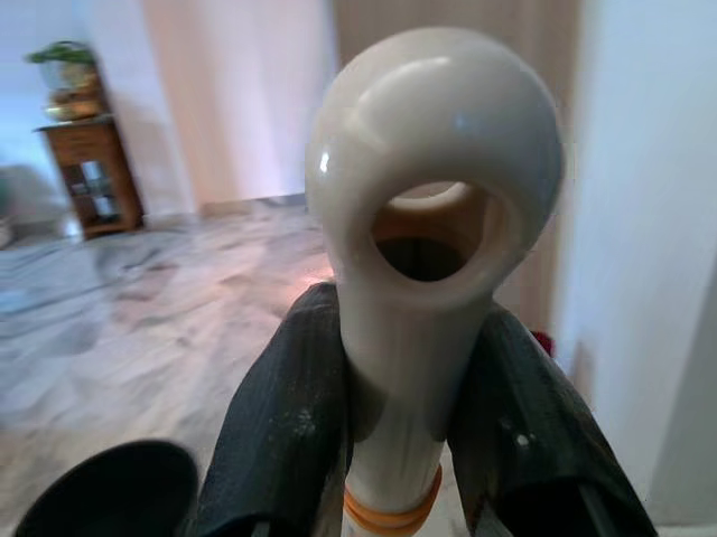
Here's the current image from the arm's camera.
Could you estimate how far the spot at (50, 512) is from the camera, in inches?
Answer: 30.7
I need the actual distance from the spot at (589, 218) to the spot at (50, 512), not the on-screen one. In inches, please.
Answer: 44.9
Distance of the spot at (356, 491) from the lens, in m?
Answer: 0.091
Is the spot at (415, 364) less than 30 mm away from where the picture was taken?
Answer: no
